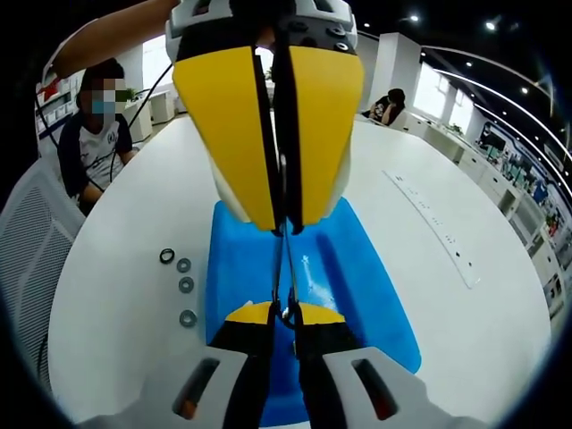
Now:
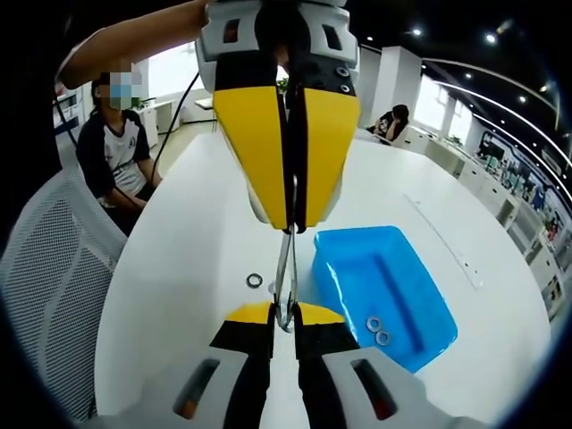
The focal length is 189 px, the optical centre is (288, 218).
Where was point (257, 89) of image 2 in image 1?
moved
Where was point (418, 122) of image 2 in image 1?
[417, 109]
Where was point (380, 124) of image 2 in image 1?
[375, 109]
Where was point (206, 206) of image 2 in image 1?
[153, 184]
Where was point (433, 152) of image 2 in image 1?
[431, 138]
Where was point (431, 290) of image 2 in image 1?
[383, 288]
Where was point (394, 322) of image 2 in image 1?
hidden
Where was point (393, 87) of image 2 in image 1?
[391, 73]
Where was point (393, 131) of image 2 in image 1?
[389, 115]
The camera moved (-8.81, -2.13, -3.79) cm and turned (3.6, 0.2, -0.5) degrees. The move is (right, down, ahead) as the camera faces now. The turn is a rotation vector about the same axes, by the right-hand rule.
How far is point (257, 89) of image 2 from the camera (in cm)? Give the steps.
Match in image 1: it moved, so can't triangulate
Depth by eye ≈ 5.1 cm
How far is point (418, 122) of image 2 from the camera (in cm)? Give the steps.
Match in image 1: (417, 109)
Lens distortion: too large to triangulate
Depth by eye ≈ 344.0 cm
